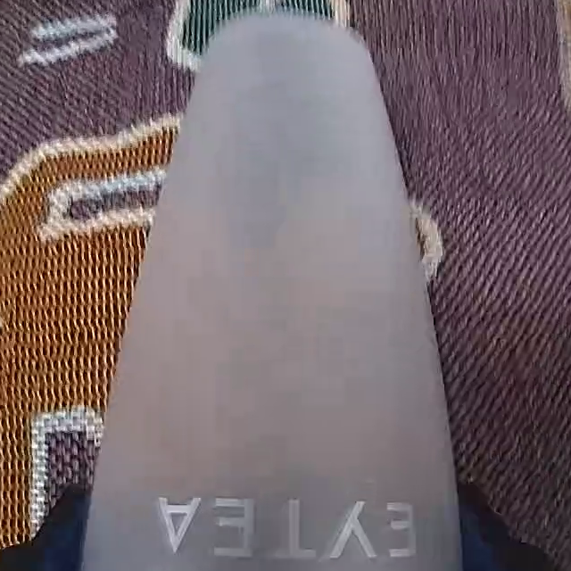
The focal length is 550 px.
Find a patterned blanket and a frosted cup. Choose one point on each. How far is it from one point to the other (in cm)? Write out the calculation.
Patterned blanket: pixel (509, 181), depth ≈ 18.1 cm
Frosted cup: pixel (268, 413), depth ≈ 9.2 cm
Difference across the image ≈ 11.4 cm
Depth difference = 18.1 - 9.2 = 8.9 cm
Distance = √(difference across the image² + depth difference²) = √(11.4² + 8.9²) = 14.5 cm
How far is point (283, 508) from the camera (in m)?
0.083
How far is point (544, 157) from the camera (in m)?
0.187
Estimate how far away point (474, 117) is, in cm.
18.8
